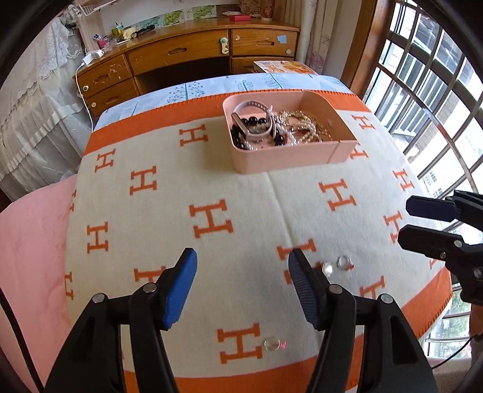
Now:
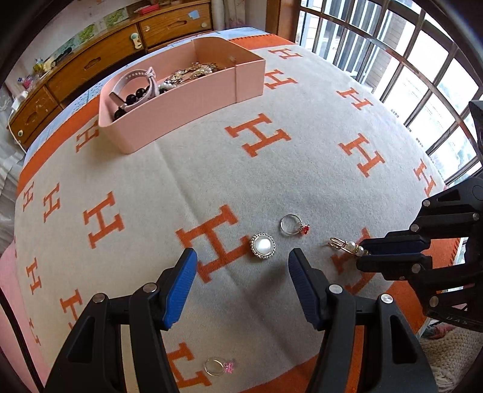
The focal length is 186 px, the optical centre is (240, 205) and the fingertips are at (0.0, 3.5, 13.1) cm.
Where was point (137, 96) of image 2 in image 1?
[249, 122]
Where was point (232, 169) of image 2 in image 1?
[319, 216]
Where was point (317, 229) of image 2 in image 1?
[357, 268]
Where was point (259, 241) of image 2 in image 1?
[326, 266]
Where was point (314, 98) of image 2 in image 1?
[377, 174]
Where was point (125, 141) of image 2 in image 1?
[247, 166]
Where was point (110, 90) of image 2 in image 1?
[232, 110]
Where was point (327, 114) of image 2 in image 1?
[382, 191]
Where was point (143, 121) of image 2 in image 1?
[268, 158]
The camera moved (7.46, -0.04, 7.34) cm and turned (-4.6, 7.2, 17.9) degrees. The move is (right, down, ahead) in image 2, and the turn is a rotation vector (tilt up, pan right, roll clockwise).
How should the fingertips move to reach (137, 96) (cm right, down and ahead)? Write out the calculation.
Same point in image 1: (249, 122)
Lens distortion: too large to triangulate
Estimated depth: about 19.0 cm
Right of the camera: about -13.9 cm
Down from the camera: about -14.6 cm
Offset = (right, down, depth) - fingertips = (-13.9, -14.6, 19.0) - (0.0, 3.5, 13.1) = (-13.9, -18.1, 5.9) cm
Is that point where the fingertips would close? no
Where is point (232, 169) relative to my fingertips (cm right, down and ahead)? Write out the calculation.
Same point in image 1: (319, 216)
Lens distortion: too large to triangulate
Estimated depth: about 15.4 cm
Right of the camera = (x - centre x) * depth / focal length = (232 - 240) * 15.4 / 186 = -0.7 cm
Down from the camera = (y - centre y) * depth / focal length = (169 - 205) * 15.4 / 186 = -3.0 cm
Offset = (right, down, depth) - fingertips = (-0.7, -3.0, 15.4) - (0.0, 3.5, 13.1) = (-0.7, -6.5, 2.3) cm
Is that point where the fingertips would close? no
